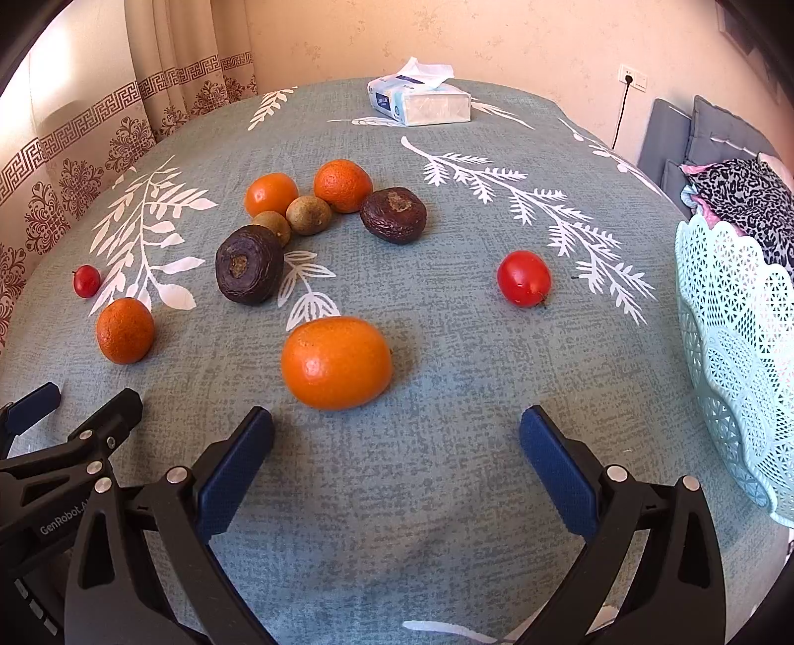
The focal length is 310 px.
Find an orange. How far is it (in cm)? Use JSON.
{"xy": [335, 361], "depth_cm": 9.9}
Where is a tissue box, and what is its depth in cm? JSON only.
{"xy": [406, 99], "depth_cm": 27.0}
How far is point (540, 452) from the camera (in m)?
0.087
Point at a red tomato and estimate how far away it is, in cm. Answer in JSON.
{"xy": [522, 276], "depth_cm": 13.2}
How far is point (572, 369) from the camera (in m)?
0.122
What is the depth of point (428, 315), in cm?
14.3
